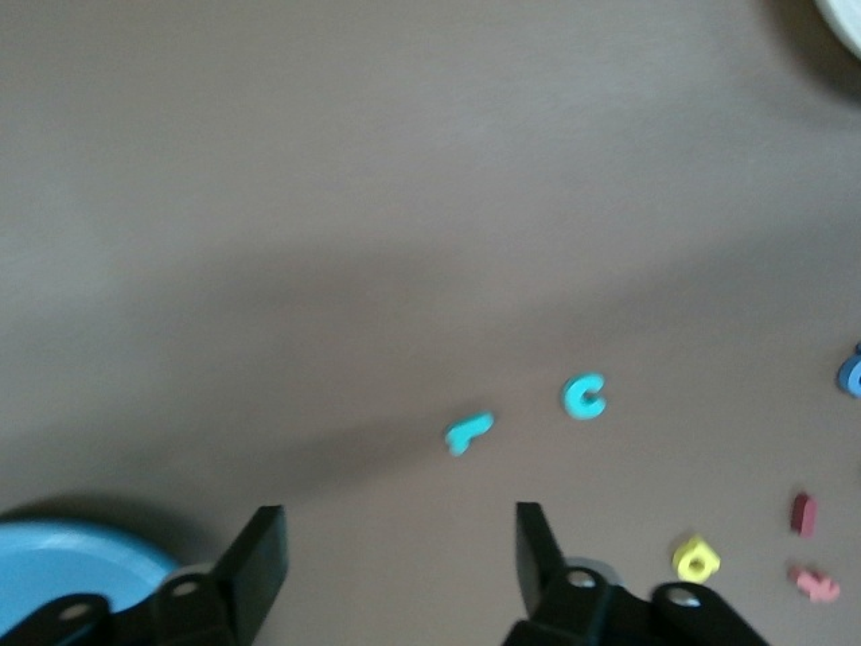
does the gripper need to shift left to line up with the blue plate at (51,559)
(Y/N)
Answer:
Y
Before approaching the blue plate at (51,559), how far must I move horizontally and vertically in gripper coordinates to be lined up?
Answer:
21.2 cm to the left; 8.3 cm down
